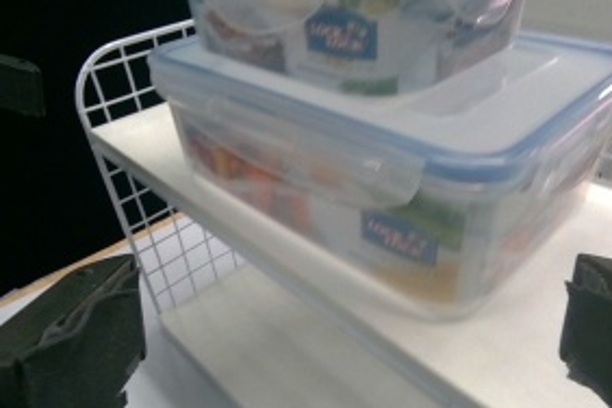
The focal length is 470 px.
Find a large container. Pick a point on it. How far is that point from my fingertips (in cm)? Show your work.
Where the fingertips would meet: pixel (349, 274), depth ≈ 11.2 cm
Large container: pixel (361, 40), depth ≈ 13.8 cm
Ahead = object depth − fingertip depth = 13.8 − 11.2 = 2.6 cm
Right of the fingertips ≈ 0.6 cm
Down from the fingertips ≈ -6.7 cm
Total distance = √(ahead² + right² + down²) = √(2.6² + 0.6² + (-6.7)²) = 7.2 cm
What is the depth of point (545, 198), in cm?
16.4
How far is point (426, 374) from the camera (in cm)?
15.7
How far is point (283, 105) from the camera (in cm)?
16.6
